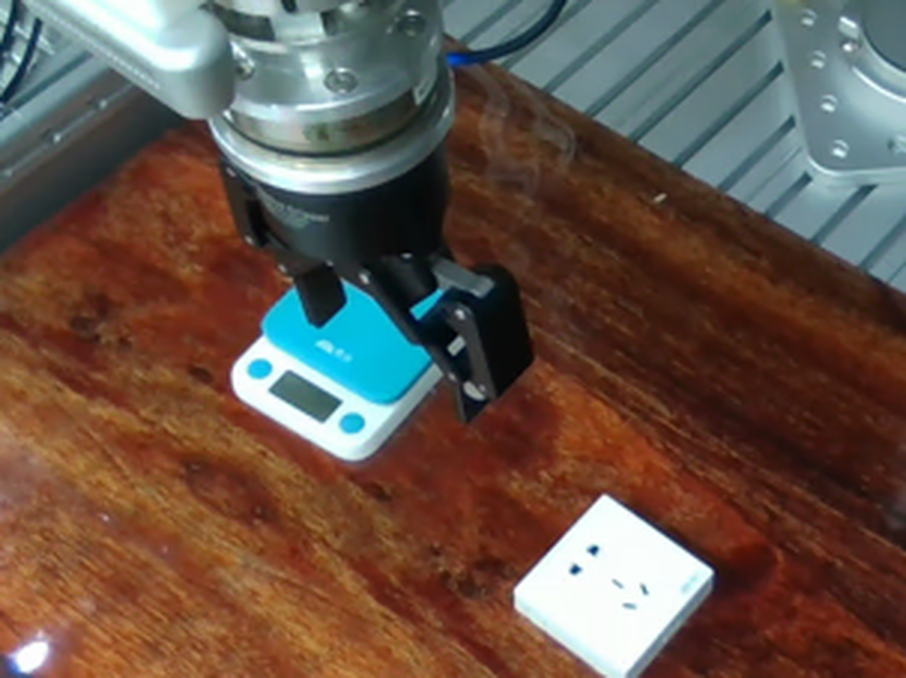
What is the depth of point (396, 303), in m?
0.564
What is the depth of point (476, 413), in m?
0.616
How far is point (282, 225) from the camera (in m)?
0.523
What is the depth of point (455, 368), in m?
0.582
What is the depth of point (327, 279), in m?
0.640
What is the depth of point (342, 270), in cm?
58.5
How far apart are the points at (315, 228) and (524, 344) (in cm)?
10.2
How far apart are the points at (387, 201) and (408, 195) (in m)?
0.010
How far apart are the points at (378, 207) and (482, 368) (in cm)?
8.4
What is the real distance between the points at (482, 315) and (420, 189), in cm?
5.4
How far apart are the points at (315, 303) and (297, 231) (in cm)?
12.5
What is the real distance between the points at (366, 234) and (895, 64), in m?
0.591
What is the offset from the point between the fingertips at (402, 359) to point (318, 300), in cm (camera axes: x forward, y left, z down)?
-0.3, 3.8, -2.8
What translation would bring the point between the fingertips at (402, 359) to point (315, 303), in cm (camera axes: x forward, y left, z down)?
-0.4, 4.0, -2.6
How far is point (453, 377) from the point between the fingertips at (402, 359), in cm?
6.6
